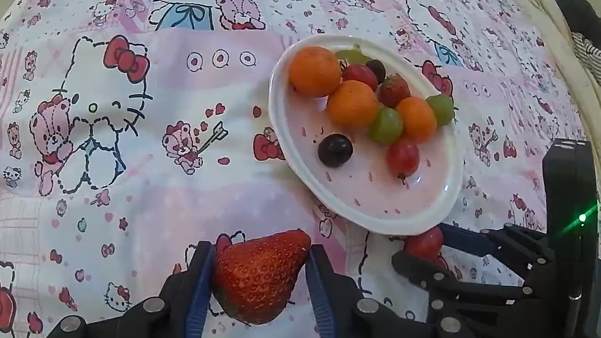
Operator: How wide must the gripper open to fit around the big red strawberry?
[A] 0.031 m
[B] 0.064 m
Robot: [A] 0.031 m
Operator: Depth-wise, the pink cartoon-cat print cloth or the big red strawberry: which comes first?
[A] the pink cartoon-cat print cloth
[B] the big red strawberry
Robot: [B] the big red strawberry
